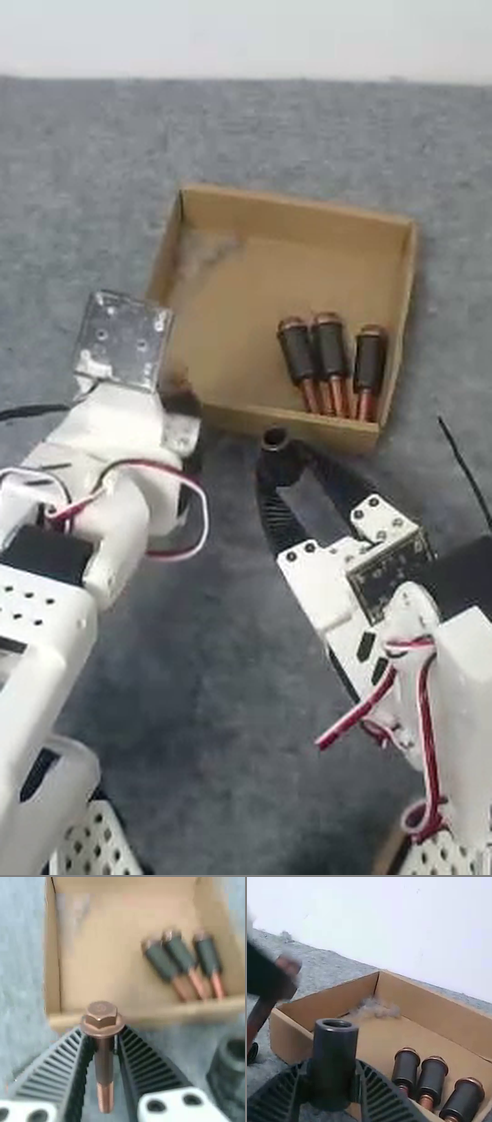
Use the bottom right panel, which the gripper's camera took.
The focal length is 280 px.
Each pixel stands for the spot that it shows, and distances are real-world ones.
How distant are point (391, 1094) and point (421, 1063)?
0.17m

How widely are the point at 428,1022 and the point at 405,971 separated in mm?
188

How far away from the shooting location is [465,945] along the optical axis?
1.446 ft

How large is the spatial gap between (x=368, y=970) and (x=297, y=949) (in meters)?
0.14

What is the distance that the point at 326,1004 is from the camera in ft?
0.98

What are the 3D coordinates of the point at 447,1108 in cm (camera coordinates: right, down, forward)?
(5.5, 7.8, 20.3)

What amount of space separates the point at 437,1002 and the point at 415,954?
18.4 cm

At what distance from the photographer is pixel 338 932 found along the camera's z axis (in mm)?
525

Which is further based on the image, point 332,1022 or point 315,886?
point 315,886

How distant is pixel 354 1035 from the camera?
0.374ft

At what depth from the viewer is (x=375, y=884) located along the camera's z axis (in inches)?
18.25

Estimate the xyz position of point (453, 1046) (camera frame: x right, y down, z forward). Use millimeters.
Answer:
(90, 51, 311)

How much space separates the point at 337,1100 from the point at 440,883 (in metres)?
0.39

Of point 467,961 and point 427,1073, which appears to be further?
point 467,961

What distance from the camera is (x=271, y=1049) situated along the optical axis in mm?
244

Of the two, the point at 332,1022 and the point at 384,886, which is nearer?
the point at 332,1022

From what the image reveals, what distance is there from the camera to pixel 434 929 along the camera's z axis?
45.1 cm

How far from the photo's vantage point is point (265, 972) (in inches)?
5.03

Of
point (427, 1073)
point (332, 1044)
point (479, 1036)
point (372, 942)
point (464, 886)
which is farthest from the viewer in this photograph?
point (372, 942)

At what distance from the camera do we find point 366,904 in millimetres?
483

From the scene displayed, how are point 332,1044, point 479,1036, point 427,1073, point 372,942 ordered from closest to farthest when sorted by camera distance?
point 332,1044, point 427,1073, point 479,1036, point 372,942

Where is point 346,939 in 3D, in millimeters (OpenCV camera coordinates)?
(-44, -113, 523)

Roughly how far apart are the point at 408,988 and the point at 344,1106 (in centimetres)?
22.9
